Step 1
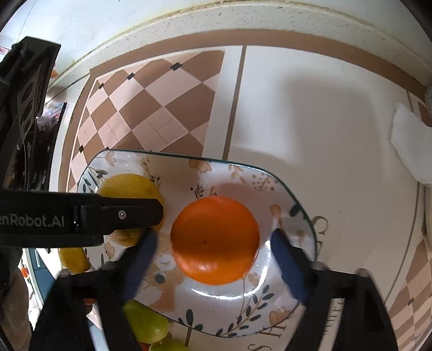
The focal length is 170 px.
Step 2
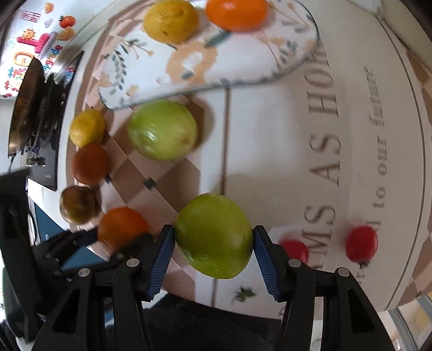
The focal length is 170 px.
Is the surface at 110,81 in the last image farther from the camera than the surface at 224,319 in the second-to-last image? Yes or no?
yes
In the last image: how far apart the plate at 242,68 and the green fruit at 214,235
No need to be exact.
6 inches
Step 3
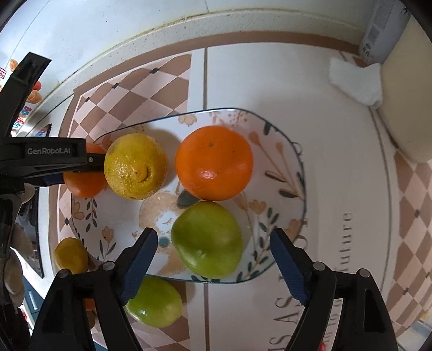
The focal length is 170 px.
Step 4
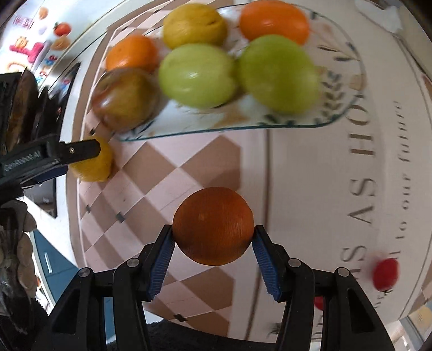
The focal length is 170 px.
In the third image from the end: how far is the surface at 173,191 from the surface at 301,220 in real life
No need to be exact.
5 inches
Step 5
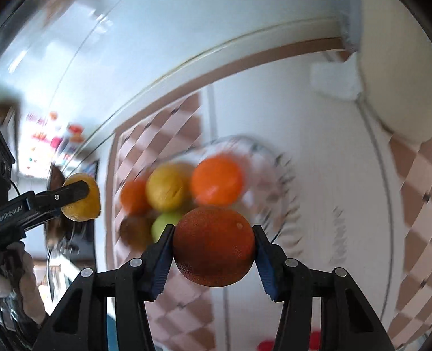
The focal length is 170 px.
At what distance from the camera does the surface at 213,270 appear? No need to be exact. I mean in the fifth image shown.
3 inches
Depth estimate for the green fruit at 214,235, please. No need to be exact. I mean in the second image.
4 inches
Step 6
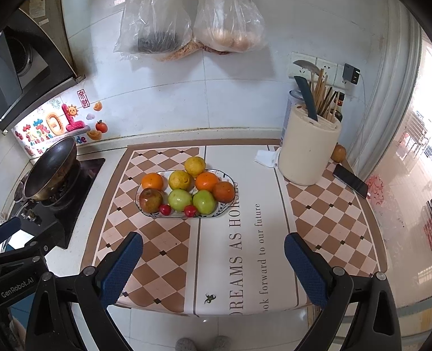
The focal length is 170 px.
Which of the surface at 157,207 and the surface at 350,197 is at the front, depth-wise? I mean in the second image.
the surface at 350,197
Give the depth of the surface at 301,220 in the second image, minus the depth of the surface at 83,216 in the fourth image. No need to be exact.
-3 inches
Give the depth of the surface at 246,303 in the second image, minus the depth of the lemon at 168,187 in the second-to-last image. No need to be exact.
-2 inches
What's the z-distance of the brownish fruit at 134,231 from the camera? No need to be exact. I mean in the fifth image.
9 inches
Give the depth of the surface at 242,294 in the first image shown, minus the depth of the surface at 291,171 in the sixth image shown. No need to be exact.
-14 inches
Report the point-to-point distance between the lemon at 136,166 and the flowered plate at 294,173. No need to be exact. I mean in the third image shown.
5 inches
